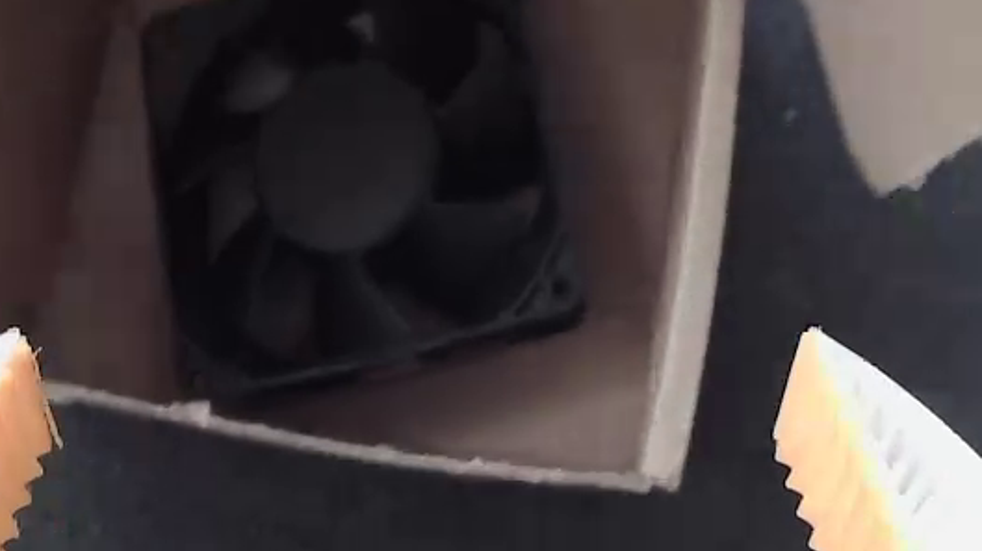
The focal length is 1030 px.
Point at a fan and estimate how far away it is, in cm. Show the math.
Location: (361, 206)
Edges: (167, 204), (533, 121)
Apparent size = sqrt((533 - 167)^2 + (204 - 121)^2) = 375 px
Real size ≈ 9.5 cm
Depth = focal length * real size / apparent size = 1030 * 9.5 / 375 = 26.1 cm
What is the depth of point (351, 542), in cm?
24.5
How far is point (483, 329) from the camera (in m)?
0.235
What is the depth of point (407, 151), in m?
0.245
